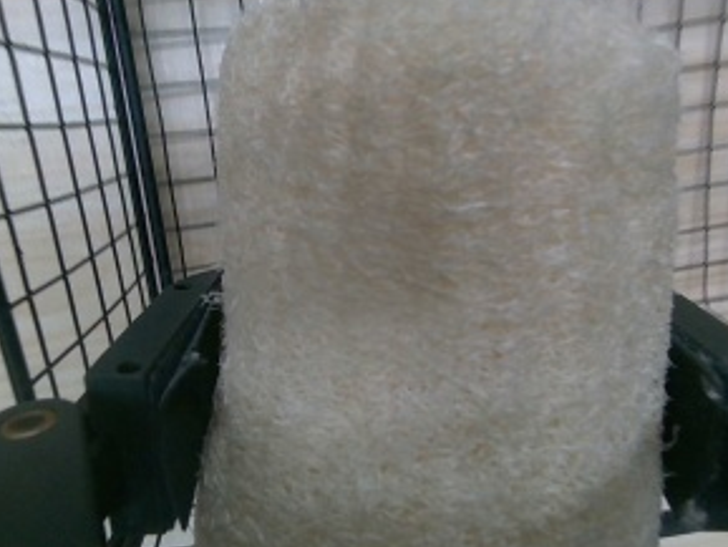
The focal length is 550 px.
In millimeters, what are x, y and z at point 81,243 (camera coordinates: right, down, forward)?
(-82, -9, 157)

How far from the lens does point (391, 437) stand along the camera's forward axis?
62 millimetres

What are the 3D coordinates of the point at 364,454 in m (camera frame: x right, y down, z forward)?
(0.000, 0.021, 0.063)

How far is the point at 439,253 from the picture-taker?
0.061 meters

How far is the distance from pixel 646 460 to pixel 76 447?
69 millimetres

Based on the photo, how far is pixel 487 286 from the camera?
6.1 centimetres

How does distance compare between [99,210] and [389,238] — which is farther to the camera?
[99,210]

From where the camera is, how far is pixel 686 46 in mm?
174

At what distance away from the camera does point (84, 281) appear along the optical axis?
160 millimetres

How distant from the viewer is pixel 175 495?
0.069m

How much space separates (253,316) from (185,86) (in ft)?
0.361

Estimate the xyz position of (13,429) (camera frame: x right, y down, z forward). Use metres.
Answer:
(-0.041, 0.018, 0.063)

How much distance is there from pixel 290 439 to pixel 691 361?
5.4cm

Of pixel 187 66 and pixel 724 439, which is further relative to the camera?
pixel 187 66

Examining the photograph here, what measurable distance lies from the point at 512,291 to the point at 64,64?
0.463 ft

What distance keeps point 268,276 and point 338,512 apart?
0.094 ft

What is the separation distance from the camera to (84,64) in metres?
0.145

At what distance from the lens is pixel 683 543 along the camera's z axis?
21.9 centimetres

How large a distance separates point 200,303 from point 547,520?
0.057 m

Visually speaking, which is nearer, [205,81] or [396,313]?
[396,313]

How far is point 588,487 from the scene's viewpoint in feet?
0.213
